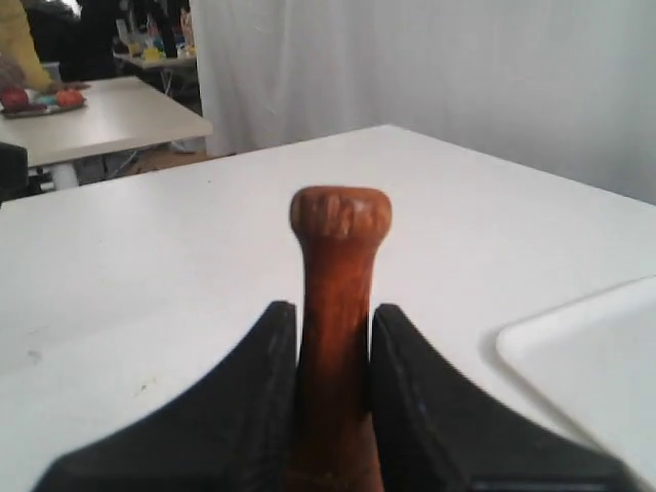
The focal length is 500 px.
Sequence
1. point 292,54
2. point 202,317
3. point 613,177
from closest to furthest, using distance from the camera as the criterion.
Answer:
point 202,317 → point 613,177 → point 292,54

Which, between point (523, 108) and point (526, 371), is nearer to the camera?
point (526, 371)

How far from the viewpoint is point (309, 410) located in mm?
71

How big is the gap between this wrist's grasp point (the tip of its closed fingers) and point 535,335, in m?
0.304

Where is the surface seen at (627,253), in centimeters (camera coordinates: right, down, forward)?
(28.0, 2.6, 47.5)

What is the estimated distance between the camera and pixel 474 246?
51.6 centimetres

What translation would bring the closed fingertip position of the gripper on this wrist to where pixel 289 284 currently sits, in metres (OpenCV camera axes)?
(-0.037, 0.022, 0.361)

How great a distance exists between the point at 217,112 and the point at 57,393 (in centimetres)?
199.2

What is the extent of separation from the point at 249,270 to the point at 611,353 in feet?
1.060

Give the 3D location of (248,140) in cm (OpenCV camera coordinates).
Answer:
(-30.7, -33.4, 198.4)

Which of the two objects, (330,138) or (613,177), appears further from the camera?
(330,138)

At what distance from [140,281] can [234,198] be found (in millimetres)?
226

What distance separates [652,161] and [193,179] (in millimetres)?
643

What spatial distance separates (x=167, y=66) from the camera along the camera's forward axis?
3.057m

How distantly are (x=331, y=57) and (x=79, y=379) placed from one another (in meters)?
0.996

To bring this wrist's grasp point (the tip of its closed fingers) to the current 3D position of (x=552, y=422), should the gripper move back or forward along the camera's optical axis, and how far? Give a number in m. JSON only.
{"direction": "forward", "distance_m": 0.185}

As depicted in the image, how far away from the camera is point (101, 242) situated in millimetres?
616

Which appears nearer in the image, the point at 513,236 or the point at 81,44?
the point at 513,236

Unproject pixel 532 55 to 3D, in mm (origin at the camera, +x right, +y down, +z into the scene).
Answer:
(296, -245, 733)

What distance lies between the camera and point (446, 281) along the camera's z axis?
46.0 cm

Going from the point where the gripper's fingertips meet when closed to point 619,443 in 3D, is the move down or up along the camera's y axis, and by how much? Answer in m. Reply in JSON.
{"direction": "down", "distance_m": 0.089}

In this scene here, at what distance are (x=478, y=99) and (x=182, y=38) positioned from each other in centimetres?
289.3

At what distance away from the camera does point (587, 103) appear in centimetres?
68.4

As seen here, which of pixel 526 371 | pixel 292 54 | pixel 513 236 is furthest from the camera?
pixel 292 54

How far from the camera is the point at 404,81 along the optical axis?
39.20 inches

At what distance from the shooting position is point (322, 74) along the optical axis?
4.195 feet

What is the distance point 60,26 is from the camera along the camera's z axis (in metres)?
2.952
